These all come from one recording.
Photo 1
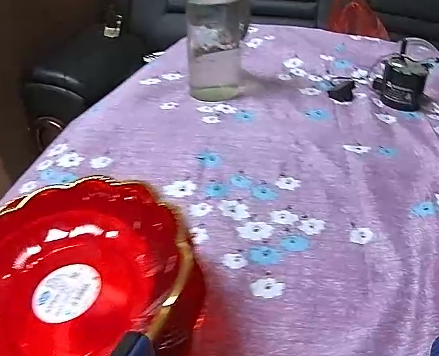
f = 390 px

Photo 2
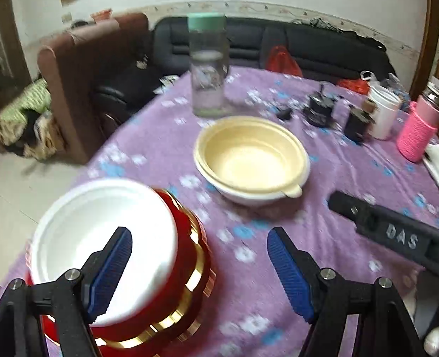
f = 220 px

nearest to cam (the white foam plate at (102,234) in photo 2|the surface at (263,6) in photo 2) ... The white foam plate at (102,234) in photo 2
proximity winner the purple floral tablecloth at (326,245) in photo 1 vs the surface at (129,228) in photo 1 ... The surface at (129,228) in photo 1
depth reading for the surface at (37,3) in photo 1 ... 124.2 cm
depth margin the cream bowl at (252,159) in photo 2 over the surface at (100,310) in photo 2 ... 26.7 cm
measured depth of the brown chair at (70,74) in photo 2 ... 90.8 cm
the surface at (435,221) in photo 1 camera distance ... 30.3 cm
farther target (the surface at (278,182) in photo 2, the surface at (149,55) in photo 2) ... The surface at (149,55) in photo 2
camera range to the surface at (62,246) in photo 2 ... 15.3 cm
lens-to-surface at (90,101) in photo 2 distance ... 114.8 cm
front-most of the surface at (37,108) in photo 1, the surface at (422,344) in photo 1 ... The surface at (422,344) in photo 1
